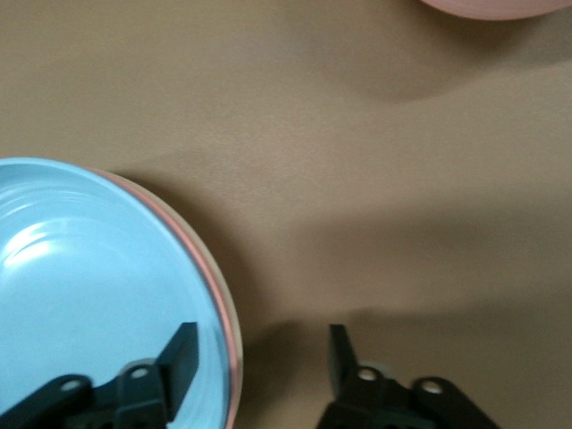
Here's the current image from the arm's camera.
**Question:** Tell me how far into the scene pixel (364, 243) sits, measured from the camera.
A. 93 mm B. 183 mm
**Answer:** B.

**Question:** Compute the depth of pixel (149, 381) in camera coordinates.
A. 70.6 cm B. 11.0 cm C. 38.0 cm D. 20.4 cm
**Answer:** B.

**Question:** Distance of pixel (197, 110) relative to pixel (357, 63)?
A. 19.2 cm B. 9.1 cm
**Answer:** B.

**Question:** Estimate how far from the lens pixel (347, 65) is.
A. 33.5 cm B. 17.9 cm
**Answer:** B.

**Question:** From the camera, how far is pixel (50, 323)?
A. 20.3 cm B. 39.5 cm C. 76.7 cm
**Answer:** A.

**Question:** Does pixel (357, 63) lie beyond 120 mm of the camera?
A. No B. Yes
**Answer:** B.

